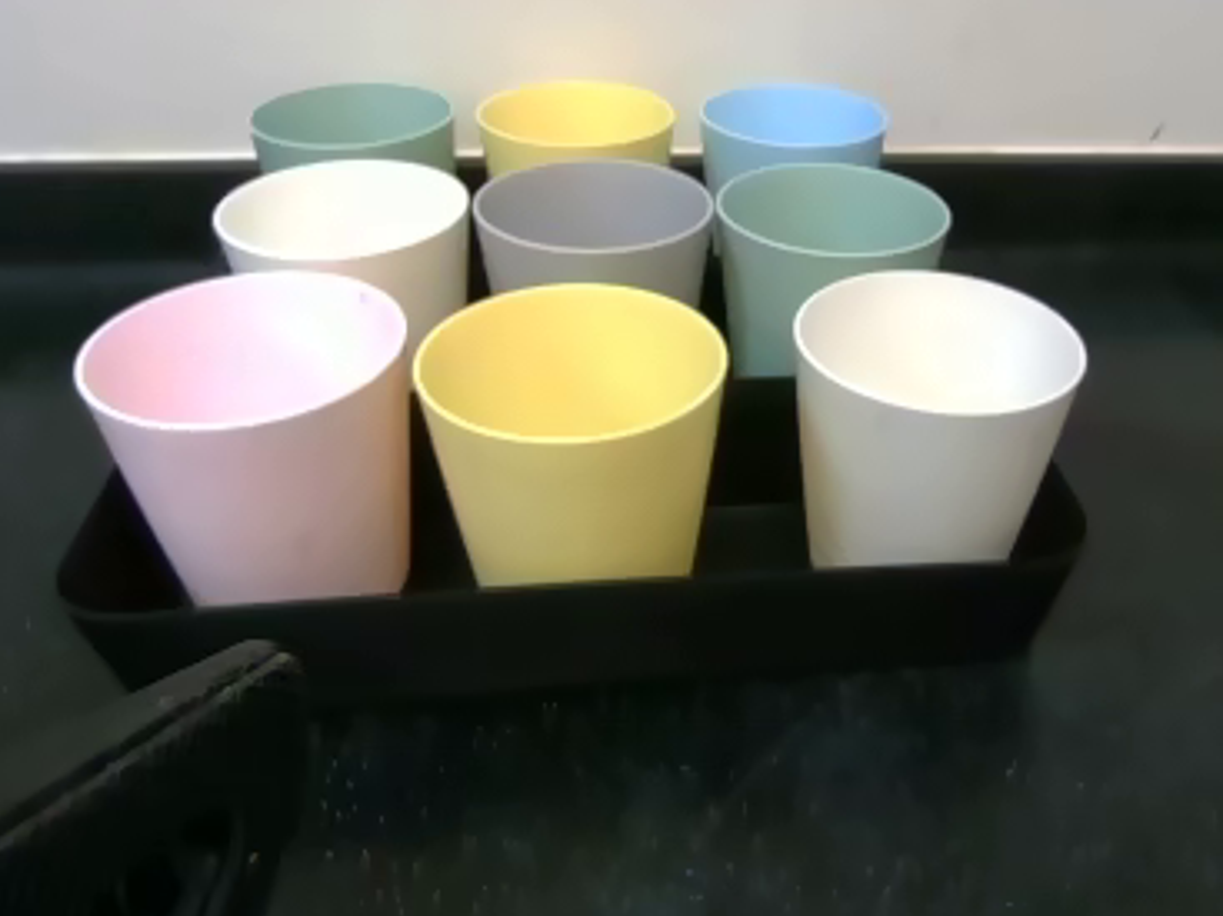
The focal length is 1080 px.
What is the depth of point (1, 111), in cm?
43.6
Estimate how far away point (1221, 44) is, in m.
0.496
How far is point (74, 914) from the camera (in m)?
0.075
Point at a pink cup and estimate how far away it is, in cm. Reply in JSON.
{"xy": [241, 384], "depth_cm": 28.5}
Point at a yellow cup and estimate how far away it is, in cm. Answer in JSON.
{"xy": [568, 368], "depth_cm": 30.3}
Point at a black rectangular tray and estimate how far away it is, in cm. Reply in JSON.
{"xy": [768, 614], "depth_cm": 27.6}
